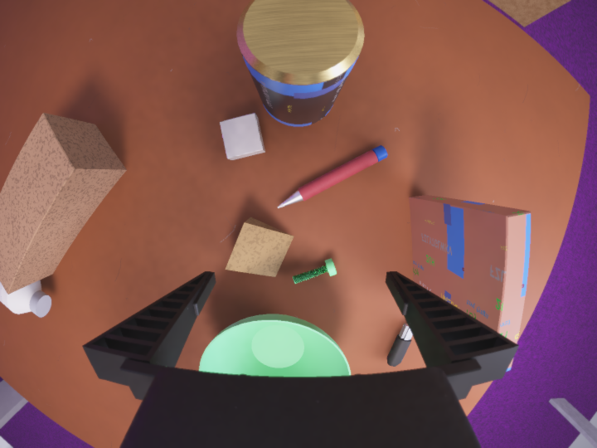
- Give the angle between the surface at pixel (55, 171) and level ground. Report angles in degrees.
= 0
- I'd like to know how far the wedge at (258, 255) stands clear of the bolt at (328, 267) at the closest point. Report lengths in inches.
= 0.6
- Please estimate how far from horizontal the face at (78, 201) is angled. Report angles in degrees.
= 90
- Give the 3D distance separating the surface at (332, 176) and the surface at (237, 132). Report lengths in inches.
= 3.4
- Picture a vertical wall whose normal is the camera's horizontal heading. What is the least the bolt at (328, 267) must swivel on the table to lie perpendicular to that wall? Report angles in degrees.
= 75
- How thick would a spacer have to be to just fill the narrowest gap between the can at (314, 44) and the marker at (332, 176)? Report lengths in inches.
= 1.7
